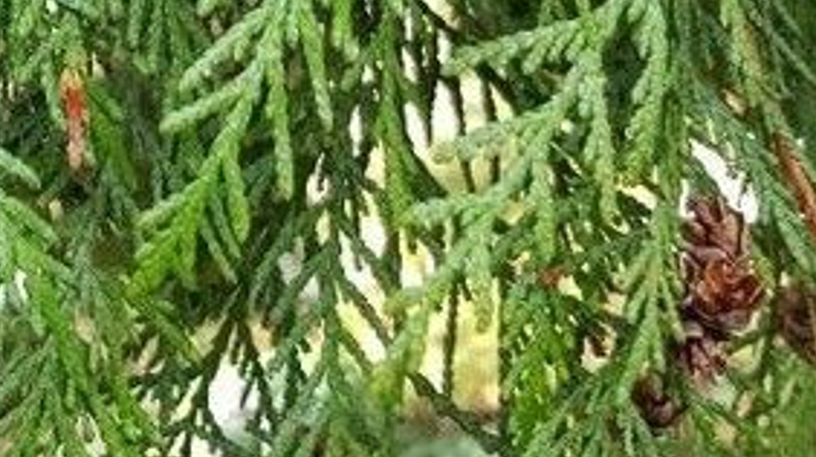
More than 60 cm between the camera and pixel (102, 137)?
No
How far is the brown seed cone at pixel (719, 270) from where the picture was taken? A rough figure will do.
29 cm
At what distance from the camera does pixel (137, 21) appear? A rough figure will do.
29 cm
Pixel (528, 146) — depth? A rough figure will do.
27 cm
Work out how far pixel (548, 319) is from the camera's viewpoint. A rough figure will do.
27 cm
